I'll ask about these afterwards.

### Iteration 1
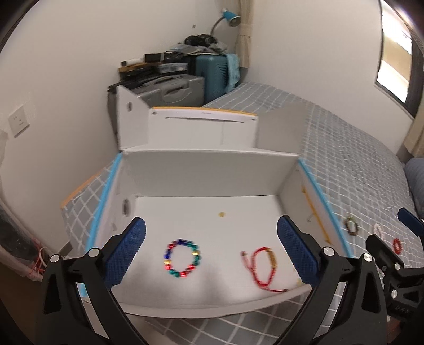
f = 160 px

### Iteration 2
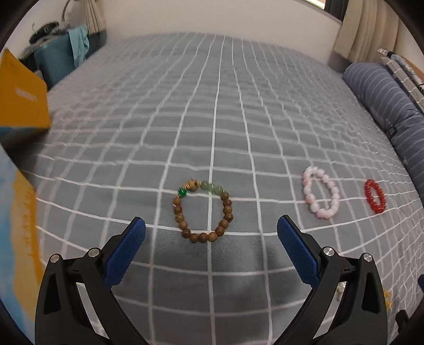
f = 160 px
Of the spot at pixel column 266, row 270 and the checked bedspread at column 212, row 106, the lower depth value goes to the spot at pixel column 266, row 270.
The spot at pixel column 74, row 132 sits 21.2 cm from the camera.
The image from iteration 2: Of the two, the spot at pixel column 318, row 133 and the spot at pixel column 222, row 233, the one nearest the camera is the spot at pixel column 222, row 233.
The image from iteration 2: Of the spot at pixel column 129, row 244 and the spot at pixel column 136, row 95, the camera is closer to the spot at pixel column 129, row 244.
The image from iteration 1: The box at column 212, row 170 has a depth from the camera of 29.2 cm.
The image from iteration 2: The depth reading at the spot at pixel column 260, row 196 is 16.7 cm.
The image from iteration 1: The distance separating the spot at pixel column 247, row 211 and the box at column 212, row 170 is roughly 11.8 cm.
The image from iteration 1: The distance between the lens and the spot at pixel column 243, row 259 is 25.2 cm.
